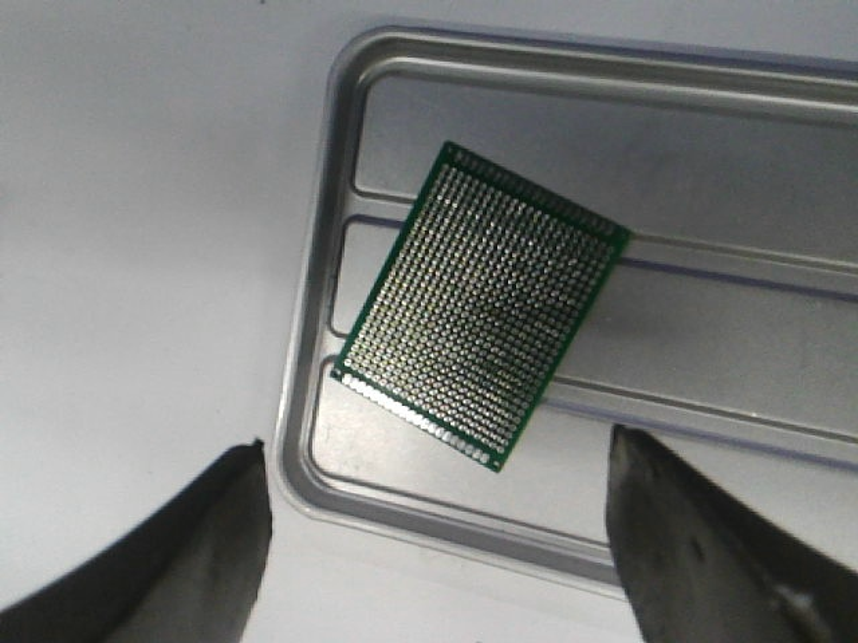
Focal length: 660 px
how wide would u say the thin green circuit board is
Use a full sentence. A grasp on the thin green circuit board requires a jaw opening of about 2.3 inches.
